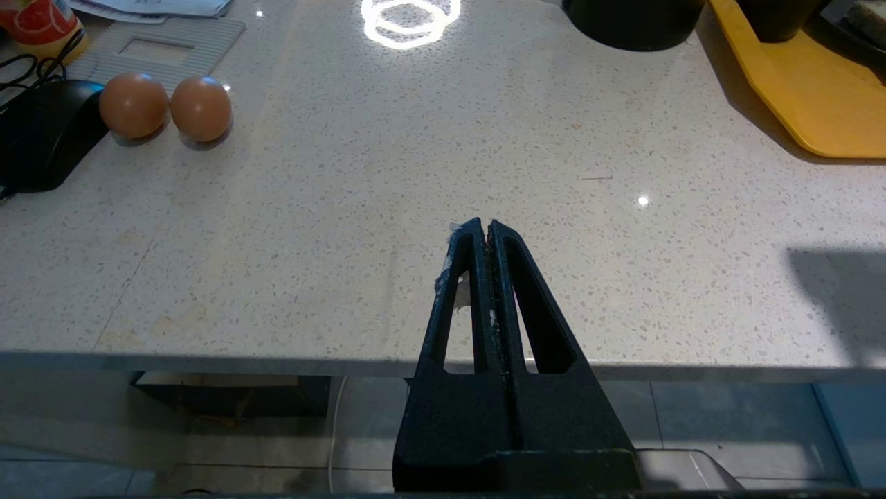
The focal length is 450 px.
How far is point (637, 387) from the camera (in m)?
1.100
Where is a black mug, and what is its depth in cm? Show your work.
Pixel: (635, 25)
Endpoints: (574, 25), (694, 25)
Size in the image = 694 - 574 = 120 px
Real size ≈ 11.6 cm
Distance from the camera = focal length * real size / size in the image = 450 * 11.6 / 120 = 43.5 cm
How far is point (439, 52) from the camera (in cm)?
44.6
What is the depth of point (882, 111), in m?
0.404
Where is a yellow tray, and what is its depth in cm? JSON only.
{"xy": [822, 91], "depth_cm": 41.8}
